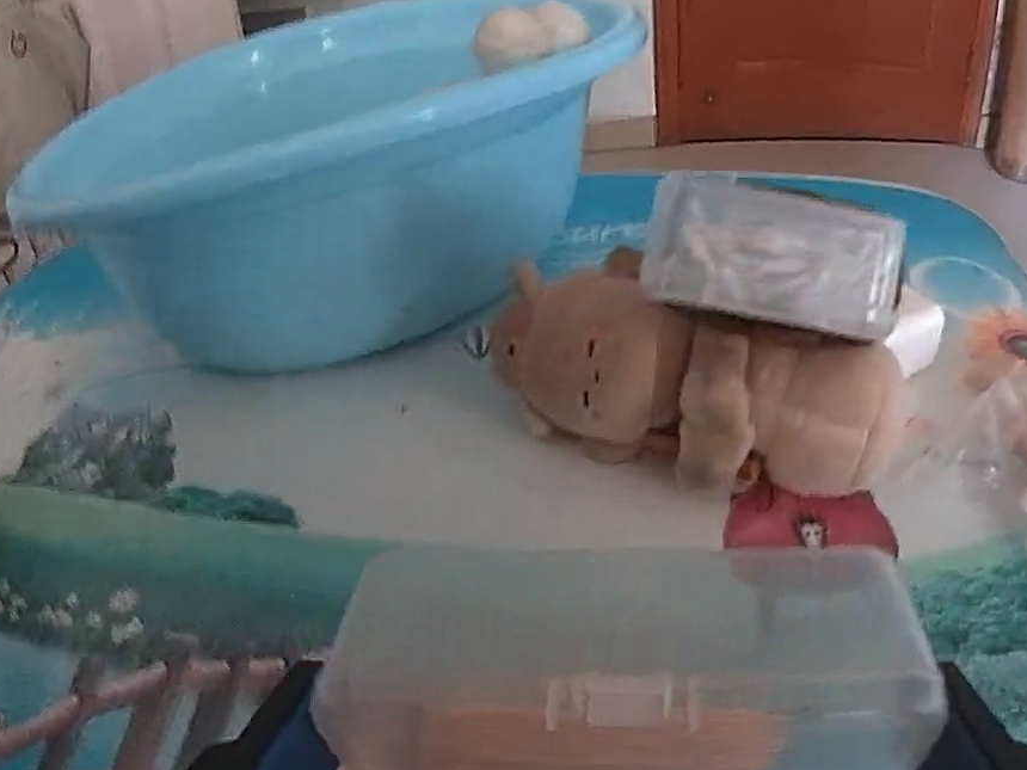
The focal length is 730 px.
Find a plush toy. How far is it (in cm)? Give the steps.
Position in the image: (616, 369)
Edge pixels: (502, 312), (890, 459)
Span in the image = sqrt((890 - 502)**2 + (459 - 312)**2) = 415 px
Real span ~ 10.8 cm
Distance from the camera = focal length * real span / span in the image = 730 * 10.8 / 415 = 19.0 cm
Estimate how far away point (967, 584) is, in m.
0.171
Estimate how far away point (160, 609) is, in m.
0.170
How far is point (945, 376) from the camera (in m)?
0.230
